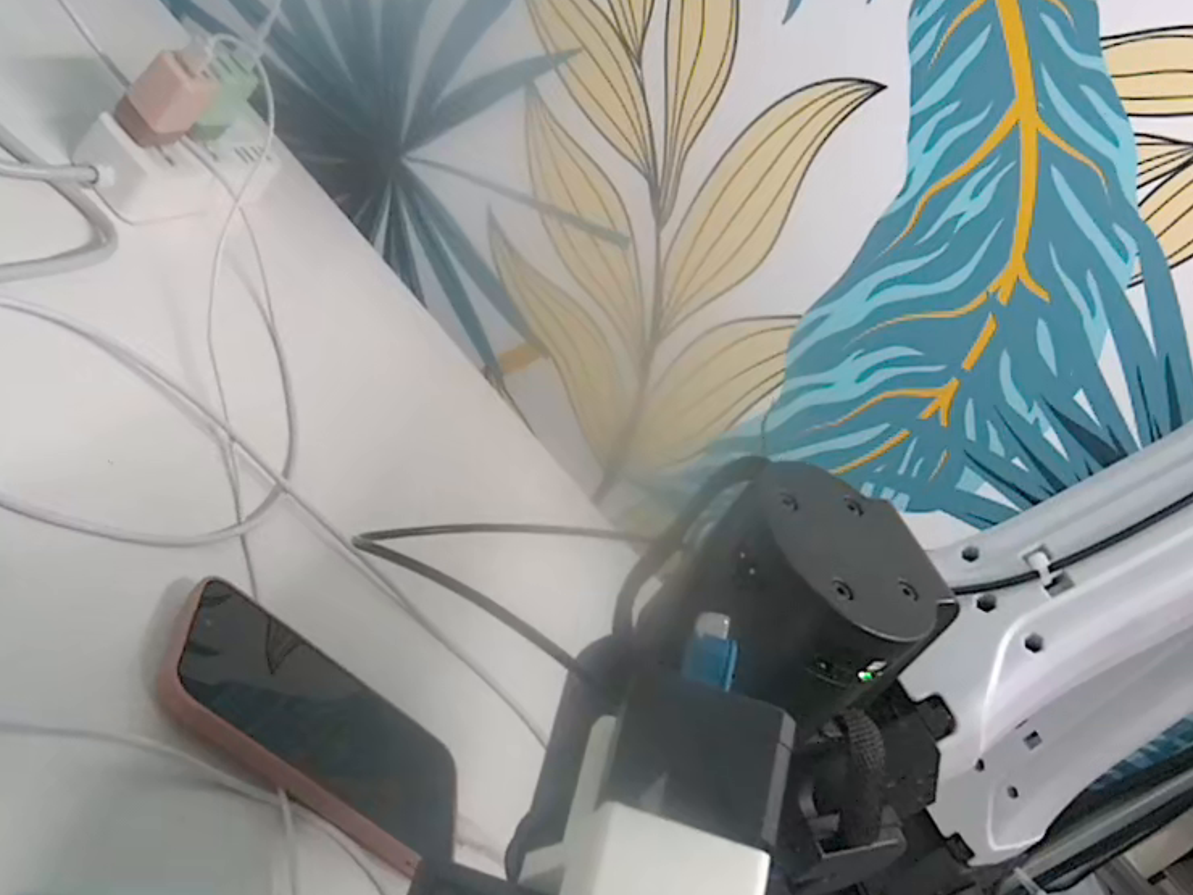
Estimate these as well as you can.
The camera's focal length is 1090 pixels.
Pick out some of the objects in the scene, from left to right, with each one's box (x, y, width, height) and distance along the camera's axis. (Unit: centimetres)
1. white power strip: [73, 111, 201, 115]; 60.8 cm
2. pink charger: [113, 48, 106, 100]; 59.3 cm
3. smartphone with pink case: [156, 579, 300, 297]; 44.6 cm

